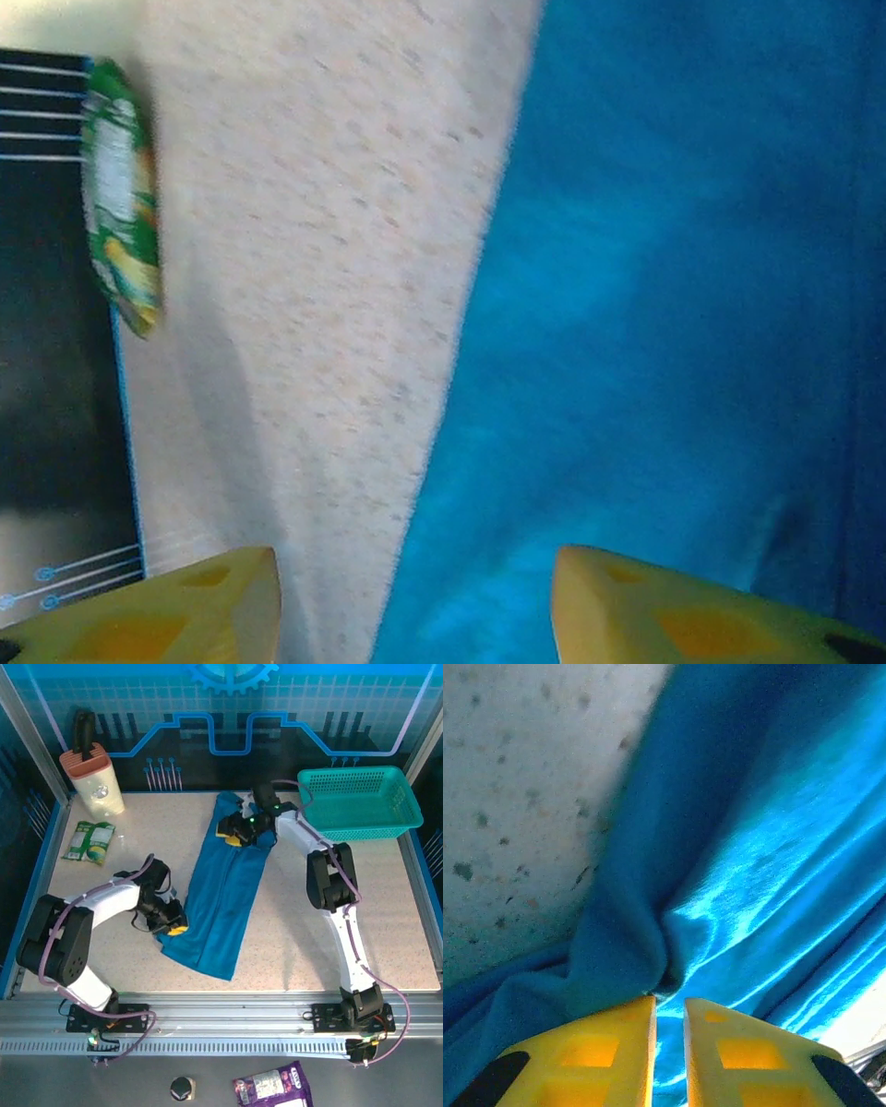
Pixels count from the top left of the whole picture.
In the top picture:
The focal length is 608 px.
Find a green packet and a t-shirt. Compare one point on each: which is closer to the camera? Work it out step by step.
Green packet: pixel (121, 222), depth: about 39.5 cm
T-shirt: pixel (682, 361), depth: about 12.2 cm
Comparison: 12.2 < 39.5
Answer: t-shirt
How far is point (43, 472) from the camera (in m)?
0.612
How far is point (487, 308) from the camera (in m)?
0.160
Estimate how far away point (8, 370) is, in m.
0.567
